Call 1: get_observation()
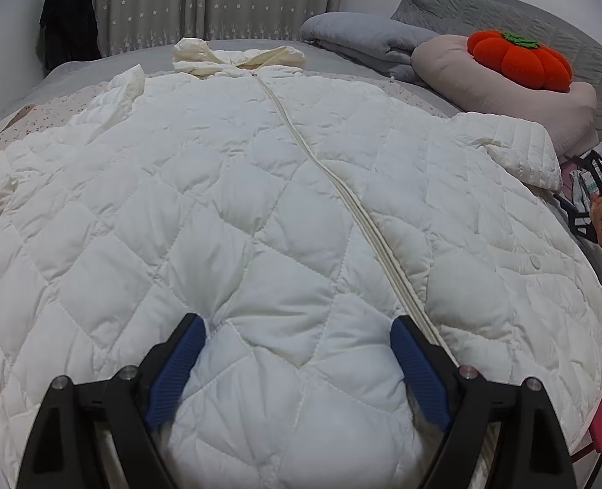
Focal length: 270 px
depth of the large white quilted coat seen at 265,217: 131 mm
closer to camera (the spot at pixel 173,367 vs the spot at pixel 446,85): the spot at pixel 173,367
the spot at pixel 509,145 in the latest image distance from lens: 261 mm
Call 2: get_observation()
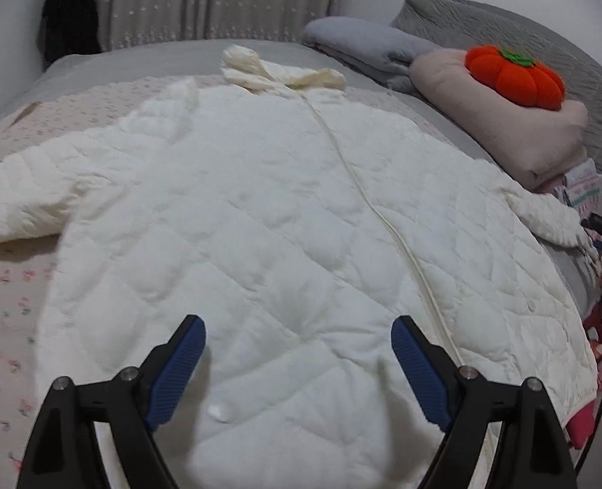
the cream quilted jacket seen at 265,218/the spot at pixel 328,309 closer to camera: the spot at pixel 328,309
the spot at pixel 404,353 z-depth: 93 mm
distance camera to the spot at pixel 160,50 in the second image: 724 mm
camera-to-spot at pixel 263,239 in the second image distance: 169 mm
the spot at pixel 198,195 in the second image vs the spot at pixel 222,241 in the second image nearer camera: the spot at pixel 222,241 in the second image
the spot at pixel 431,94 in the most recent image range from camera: 693 mm
